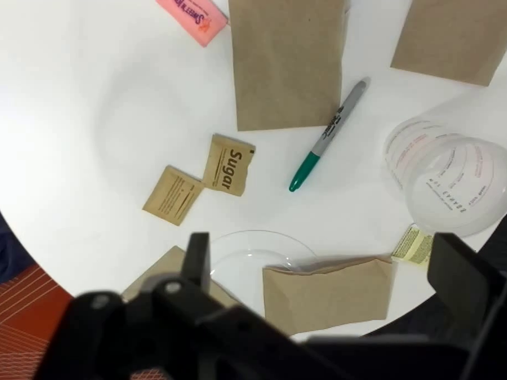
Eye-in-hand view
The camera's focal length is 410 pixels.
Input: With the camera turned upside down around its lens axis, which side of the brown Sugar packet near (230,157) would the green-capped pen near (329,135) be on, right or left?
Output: left
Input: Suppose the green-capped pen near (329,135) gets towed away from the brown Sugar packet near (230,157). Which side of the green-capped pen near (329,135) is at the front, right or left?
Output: right
